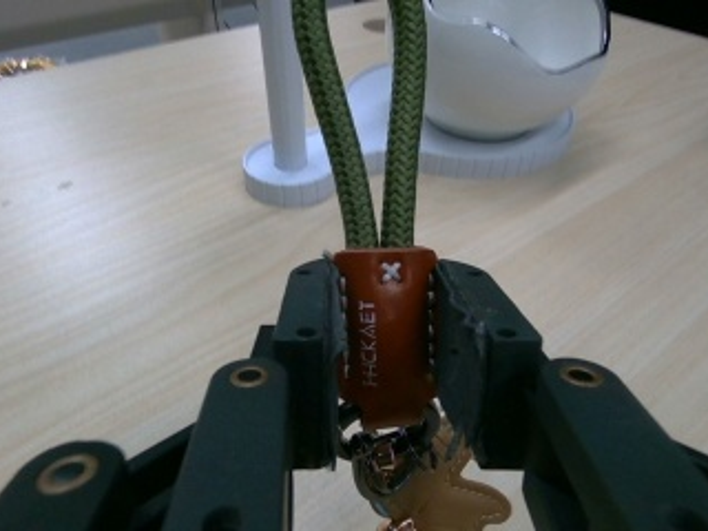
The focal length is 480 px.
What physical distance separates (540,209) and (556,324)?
0.304 feet

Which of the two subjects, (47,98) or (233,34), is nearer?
(47,98)

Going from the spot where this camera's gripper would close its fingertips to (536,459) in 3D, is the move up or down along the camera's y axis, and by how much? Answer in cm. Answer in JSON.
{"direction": "down", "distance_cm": 2.3}

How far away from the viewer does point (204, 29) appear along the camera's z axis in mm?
1571

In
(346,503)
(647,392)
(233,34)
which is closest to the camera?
(346,503)

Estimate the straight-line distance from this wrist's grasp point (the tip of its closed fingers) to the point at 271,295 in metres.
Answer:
0.128

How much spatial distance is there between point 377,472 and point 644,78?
0.479 m

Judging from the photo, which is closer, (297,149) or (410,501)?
(410,501)

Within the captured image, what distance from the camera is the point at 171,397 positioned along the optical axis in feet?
0.614

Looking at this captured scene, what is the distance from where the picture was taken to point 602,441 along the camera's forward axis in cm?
5.8

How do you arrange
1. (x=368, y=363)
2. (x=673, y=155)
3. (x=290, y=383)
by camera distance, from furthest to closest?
(x=673, y=155) → (x=368, y=363) → (x=290, y=383)

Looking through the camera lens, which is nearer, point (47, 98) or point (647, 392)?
point (647, 392)

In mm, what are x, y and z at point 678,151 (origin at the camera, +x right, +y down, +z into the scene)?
(232, -82, 344)

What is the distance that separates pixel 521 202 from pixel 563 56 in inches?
4.45

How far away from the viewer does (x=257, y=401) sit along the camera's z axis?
64mm

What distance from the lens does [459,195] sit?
30.0 centimetres

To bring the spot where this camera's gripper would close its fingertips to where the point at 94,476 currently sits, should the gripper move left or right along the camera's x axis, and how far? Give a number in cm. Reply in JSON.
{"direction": "left", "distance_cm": 3.9}

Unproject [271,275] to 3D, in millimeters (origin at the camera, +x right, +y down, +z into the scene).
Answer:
(-42, 5, 241)

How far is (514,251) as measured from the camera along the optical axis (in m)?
0.266

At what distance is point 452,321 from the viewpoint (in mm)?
86

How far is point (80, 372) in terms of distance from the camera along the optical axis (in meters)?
0.192

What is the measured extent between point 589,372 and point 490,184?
0.253 meters

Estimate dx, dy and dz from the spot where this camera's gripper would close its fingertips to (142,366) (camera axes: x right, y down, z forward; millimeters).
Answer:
(-96, 35, 84)

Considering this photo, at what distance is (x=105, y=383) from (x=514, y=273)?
0.199 metres

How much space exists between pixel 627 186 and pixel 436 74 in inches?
5.81

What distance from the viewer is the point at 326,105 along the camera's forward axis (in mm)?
94

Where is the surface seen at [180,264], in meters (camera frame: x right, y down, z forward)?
(-0.089, -0.001, 0.243)
